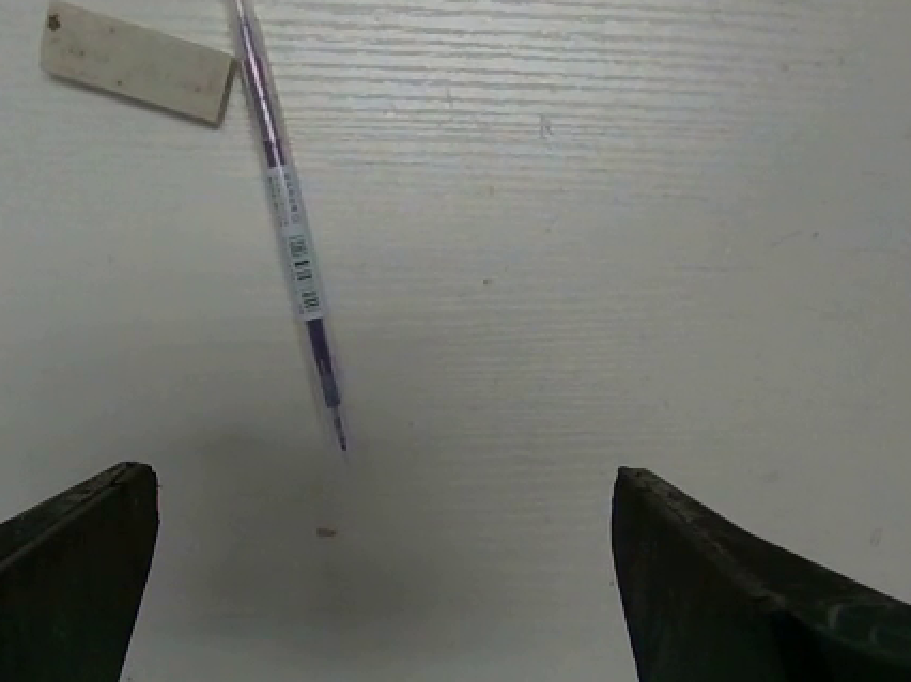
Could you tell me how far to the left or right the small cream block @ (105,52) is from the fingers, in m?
0.084 to the left
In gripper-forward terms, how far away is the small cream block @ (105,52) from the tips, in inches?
5.8
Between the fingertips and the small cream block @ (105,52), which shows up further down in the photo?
the fingertips
